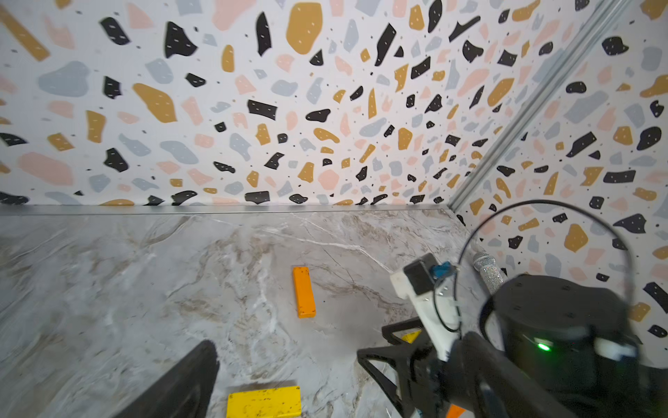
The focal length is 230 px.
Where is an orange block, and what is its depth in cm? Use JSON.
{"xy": [300, 272], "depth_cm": 43.3}
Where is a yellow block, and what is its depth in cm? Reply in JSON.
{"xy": [270, 402], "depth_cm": 29.6}
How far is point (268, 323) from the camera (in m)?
0.369
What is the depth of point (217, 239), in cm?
44.4
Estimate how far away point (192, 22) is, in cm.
31.4
